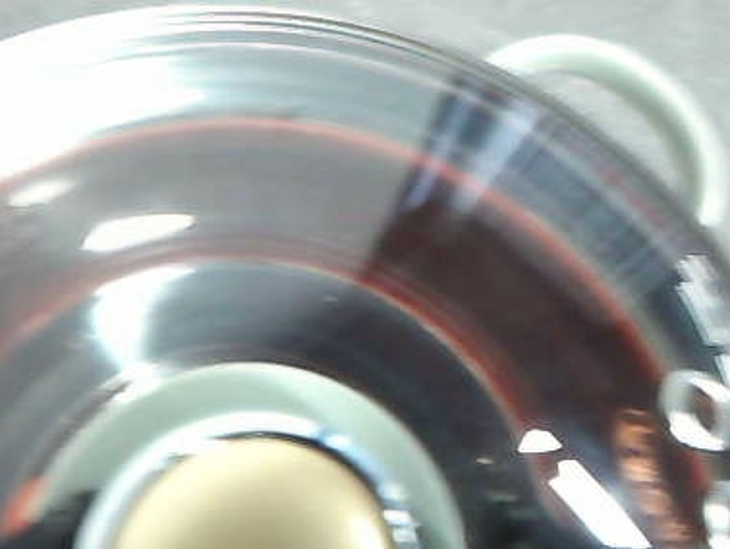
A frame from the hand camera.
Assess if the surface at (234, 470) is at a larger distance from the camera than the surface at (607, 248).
nope

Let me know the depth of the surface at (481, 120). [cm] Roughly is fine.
21

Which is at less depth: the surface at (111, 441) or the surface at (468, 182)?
surface at (111, 441)

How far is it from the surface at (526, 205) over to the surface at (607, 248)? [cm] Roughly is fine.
2

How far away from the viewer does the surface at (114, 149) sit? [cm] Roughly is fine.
18

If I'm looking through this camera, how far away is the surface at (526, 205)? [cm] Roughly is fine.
21

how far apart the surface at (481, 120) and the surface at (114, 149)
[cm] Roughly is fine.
8

